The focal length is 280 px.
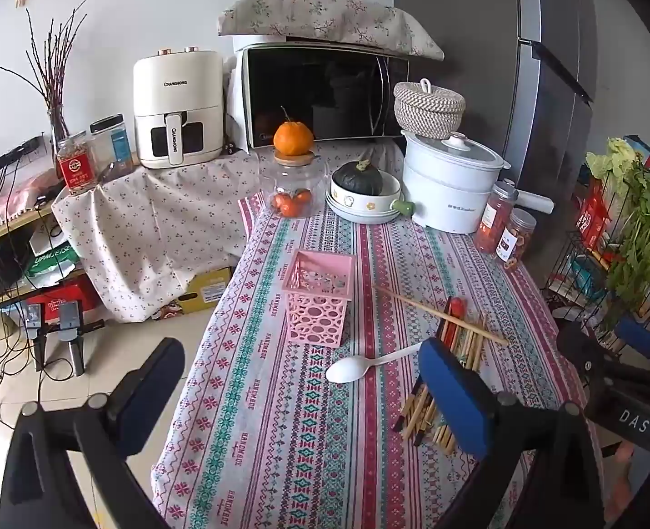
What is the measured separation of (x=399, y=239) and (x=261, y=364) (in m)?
0.361

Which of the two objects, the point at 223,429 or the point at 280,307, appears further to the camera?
the point at 280,307

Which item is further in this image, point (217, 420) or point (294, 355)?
point (294, 355)

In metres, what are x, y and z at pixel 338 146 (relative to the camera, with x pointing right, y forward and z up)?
(0.043, 0.728, 0.325)

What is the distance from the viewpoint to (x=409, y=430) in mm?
259

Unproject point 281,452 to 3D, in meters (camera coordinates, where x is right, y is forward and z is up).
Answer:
(-0.041, 0.240, -0.196)

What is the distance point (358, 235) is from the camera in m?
0.550

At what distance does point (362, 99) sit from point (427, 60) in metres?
0.360

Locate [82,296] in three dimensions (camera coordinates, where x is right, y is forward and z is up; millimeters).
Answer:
(-782, 653, -108)

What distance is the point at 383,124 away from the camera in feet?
2.286

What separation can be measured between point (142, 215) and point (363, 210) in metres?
0.528

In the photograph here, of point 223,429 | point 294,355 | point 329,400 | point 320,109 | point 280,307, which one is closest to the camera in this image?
point 223,429

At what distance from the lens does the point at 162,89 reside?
0.451 metres

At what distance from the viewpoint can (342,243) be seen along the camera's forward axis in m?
0.524

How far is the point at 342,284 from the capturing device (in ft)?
1.149

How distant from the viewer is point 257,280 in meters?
0.435

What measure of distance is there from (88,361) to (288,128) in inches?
32.74

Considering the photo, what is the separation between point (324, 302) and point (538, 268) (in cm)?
115.9

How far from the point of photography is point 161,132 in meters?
0.509

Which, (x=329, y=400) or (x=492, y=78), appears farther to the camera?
(x=492, y=78)

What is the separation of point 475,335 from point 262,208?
0.505 m

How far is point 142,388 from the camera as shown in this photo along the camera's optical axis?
6.7cm

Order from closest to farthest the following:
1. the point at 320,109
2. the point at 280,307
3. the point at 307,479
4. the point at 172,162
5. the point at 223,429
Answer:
the point at 307,479 < the point at 223,429 < the point at 280,307 < the point at 172,162 < the point at 320,109
